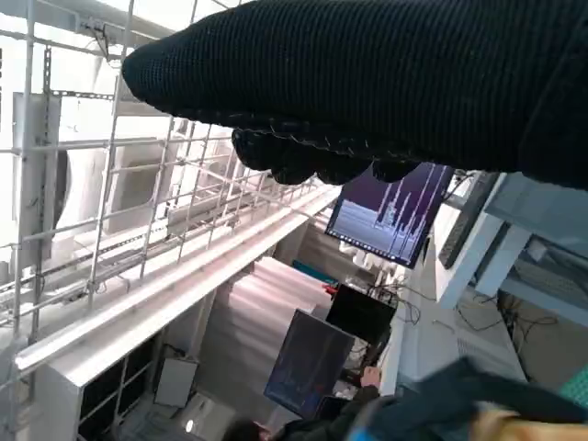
The glove at pixel (386, 82) is how far from the spot at (501, 14) in cm?
1.7
Estimate how far from the lens the spot at (501, 14) is. (in cm)
5.0
What distance is the spot at (203, 107) from the camera at in cm?
7.4
I want to know how far the glove at pixel (386, 82) is from the camera. (in cm)
5.7
How far back from the lens is the spot at (252, 57) in cm?
6.5
What depth does the camera see the spot at (496, 81) at in cm?
5.0
depth from camera for the spot at (367, 110)
(in cm)
5.9
Measure the straight-line distance from the spot at (367, 110) to the spot at (252, 57). (in cm)
2.3
